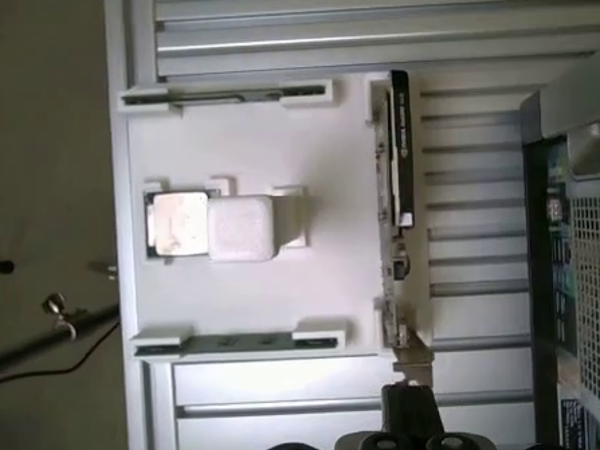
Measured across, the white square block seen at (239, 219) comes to 2.9 centimeters.
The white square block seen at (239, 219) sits 22.8 centimeters from the camera.
